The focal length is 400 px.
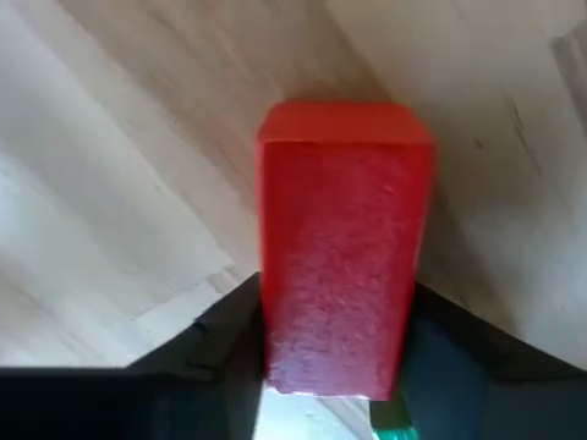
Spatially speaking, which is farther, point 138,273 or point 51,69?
point 138,273

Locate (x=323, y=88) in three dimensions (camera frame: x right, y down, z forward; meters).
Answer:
(0.007, -0.030, 0.092)

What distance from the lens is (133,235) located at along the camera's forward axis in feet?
0.375

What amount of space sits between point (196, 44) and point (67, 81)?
0.033 m

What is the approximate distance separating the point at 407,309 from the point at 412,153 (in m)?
0.034

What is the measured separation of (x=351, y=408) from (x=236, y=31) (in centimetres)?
12.8

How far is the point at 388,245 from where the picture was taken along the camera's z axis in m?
0.074

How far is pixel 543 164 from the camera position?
0.096 meters

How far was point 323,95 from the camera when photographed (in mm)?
92

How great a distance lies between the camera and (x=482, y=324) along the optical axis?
7.5 centimetres

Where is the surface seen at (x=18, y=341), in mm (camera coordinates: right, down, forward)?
(-97, 43, 139)

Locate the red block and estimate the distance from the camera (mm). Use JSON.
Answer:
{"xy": [344, 245], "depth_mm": 75}

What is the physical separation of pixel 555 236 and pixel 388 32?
0.229ft

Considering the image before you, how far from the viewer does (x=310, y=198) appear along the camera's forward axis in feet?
0.234

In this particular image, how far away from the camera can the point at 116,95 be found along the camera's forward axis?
0.314 feet

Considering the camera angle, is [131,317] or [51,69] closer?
[51,69]

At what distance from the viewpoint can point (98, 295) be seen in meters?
0.126

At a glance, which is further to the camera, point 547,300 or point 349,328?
point 547,300
